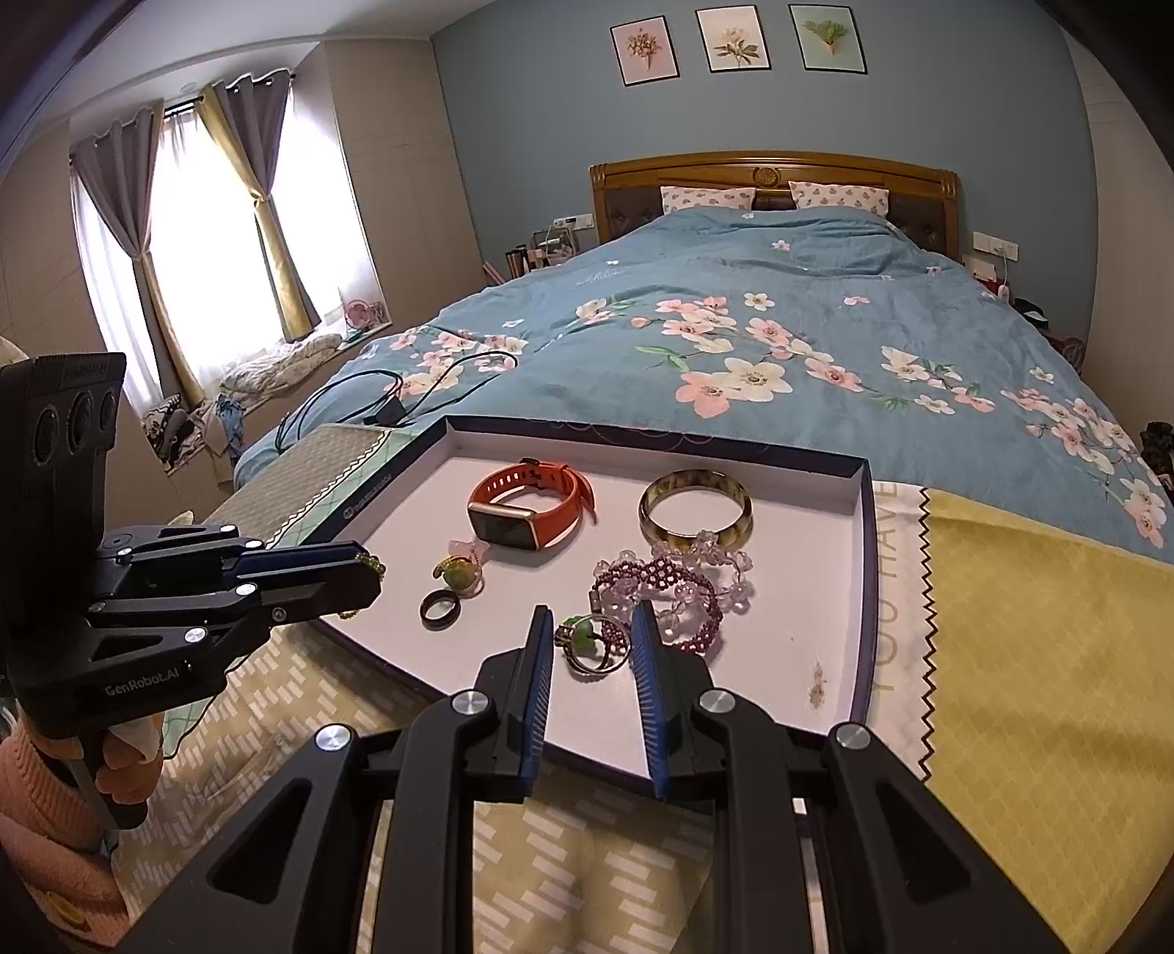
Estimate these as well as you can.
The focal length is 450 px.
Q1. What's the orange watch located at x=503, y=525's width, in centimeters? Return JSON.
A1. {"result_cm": 7}

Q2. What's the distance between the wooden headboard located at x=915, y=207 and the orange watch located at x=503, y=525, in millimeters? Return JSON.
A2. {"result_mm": 2166}

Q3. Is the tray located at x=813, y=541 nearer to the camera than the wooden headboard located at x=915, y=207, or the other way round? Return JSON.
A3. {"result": "tray"}

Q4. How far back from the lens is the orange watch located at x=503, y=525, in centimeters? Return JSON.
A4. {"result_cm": 24}

